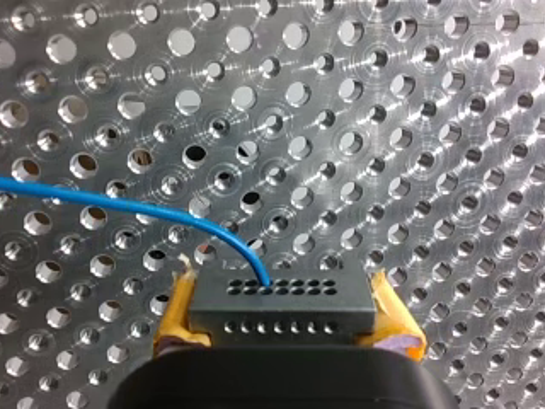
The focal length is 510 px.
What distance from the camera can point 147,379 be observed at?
7.9 centimetres

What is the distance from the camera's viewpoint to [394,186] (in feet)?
0.684

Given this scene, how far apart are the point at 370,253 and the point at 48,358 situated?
14.0 centimetres

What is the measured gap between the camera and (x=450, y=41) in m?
0.193

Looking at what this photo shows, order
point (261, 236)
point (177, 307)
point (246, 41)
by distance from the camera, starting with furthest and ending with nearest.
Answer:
point (261, 236)
point (246, 41)
point (177, 307)

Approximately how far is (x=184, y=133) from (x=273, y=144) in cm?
3.3

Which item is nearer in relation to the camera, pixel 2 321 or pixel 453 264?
pixel 2 321

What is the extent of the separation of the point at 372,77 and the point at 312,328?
112 millimetres

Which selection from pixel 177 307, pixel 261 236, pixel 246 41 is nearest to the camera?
pixel 177 307

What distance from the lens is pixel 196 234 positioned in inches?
7.93

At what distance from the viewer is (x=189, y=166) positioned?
0.193m

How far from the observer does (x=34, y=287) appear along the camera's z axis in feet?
0.651

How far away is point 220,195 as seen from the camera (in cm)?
19.8

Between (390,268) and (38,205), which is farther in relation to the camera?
(390,268)

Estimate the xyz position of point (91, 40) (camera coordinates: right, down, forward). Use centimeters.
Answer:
(-6.1, -5.5, 17.5)

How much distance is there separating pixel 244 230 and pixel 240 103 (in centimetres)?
5.0

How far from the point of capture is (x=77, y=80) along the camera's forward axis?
0.585ft

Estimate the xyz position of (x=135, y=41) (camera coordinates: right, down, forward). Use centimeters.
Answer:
(-4.7, -5.5, 17.7)

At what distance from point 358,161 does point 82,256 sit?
11.3 cm

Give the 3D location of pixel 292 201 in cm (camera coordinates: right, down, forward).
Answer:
(0.8, -0.1, 20.3)

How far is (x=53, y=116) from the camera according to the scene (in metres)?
0.181

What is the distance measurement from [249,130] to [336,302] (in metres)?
0.096

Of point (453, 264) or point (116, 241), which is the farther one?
point (453, 264)
